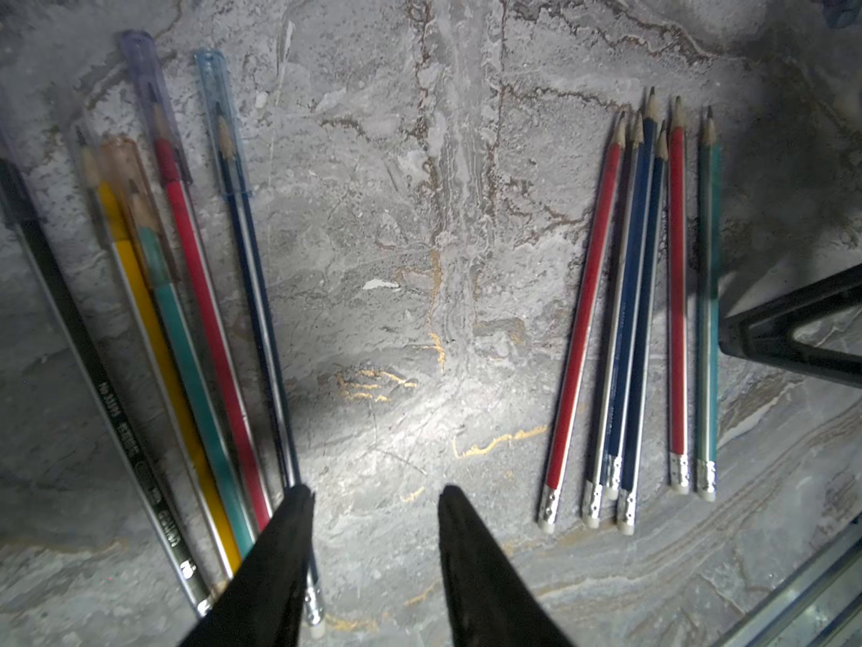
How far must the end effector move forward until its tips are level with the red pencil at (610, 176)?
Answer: 0.112 meters.
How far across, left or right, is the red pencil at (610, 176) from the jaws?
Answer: Right 0.108 meters.
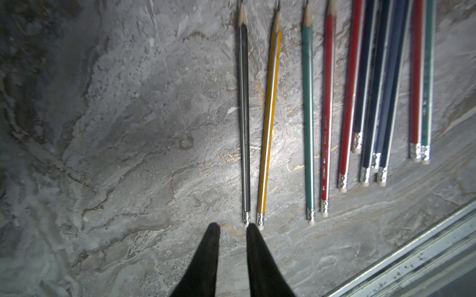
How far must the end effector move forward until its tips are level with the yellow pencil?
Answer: 0.083 meters.
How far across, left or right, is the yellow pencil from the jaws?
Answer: Right 0.032 meters.
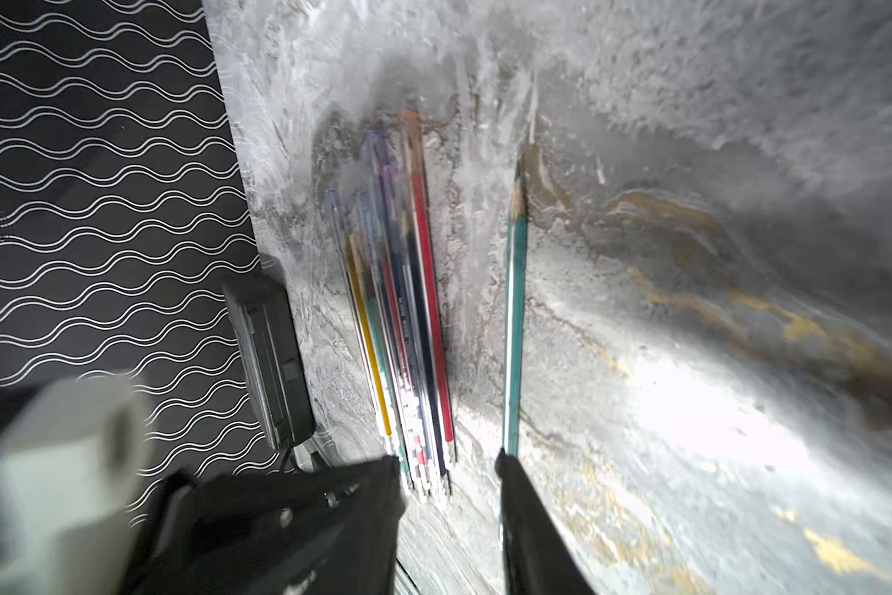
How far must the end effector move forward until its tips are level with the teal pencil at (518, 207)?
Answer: 0.076 meters.
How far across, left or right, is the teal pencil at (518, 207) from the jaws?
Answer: Right 0.024 meters.
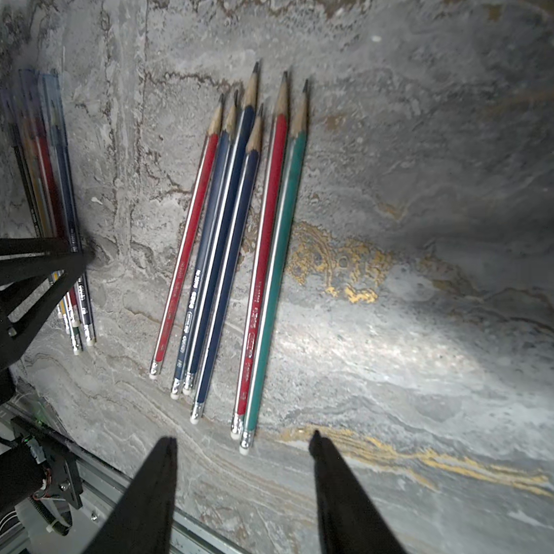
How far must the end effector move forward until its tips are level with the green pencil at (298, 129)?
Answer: 0.086 meters.
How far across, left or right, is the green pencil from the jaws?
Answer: Right 0.019 meters.
